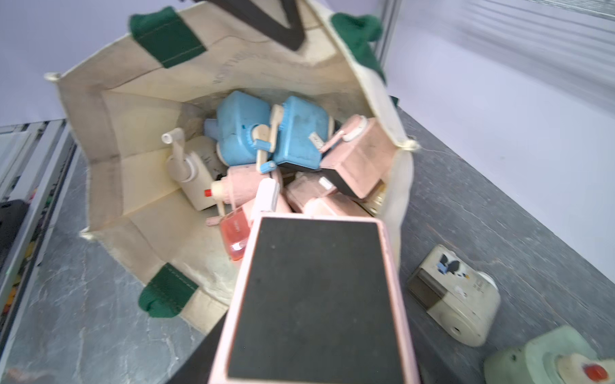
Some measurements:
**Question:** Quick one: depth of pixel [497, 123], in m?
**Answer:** Roughly 0.425 meters from the viewpoint.

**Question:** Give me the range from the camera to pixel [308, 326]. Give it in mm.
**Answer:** About 64 millimeters.

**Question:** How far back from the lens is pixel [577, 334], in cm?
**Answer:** I'd estimate 21.9 centimeters.

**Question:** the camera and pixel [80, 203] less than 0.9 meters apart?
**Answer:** yes

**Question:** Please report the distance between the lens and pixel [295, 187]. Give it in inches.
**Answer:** That's 11.0 inches.

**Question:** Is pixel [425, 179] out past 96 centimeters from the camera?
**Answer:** no

